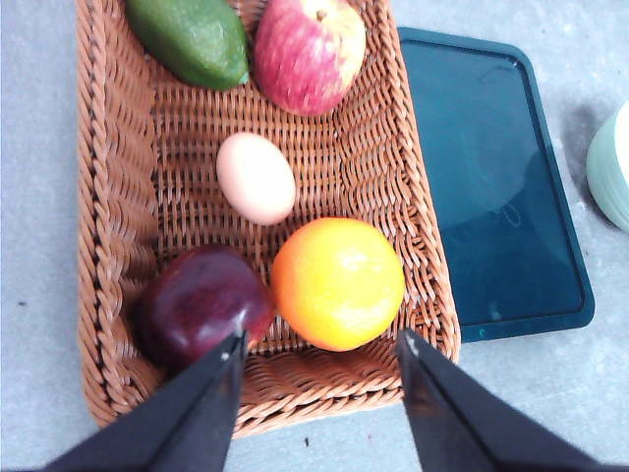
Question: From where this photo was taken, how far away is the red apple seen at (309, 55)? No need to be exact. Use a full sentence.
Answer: Seen from the camera, the red apple seen at (309, 55) lies at a depth of 11 inches.

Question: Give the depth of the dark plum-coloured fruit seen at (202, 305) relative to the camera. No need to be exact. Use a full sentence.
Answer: The dark plum-coloured fruit seen at (202, 305) sits 8 inches from the camera.

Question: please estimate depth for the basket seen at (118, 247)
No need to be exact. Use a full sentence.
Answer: Looking through the camera, the basket seen at (118, 247) is about 9 inches away.

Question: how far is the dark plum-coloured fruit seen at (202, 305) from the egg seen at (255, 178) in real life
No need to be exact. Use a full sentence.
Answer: The Euclidean distance from the egg seen at (255, 178) to the dark plum-coloured fruit seen at (202, 305) measures 3 inches.

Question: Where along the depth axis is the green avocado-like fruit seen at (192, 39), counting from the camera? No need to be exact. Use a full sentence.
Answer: The depth of the green avocado-like fruit seen at (192, 39) is 10 inches.

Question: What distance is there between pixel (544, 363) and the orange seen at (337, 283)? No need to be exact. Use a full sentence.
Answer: A string stretched from pixel (544, 363) to the orange seen at (337, 283) would measure 9 inches.

